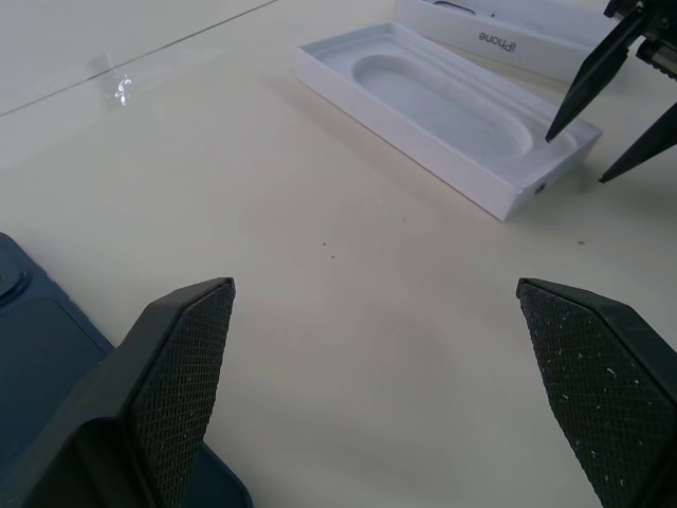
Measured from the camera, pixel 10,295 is 15.5cm away.
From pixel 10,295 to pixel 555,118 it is 26.7cm.
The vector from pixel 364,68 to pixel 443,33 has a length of 9.5cm.
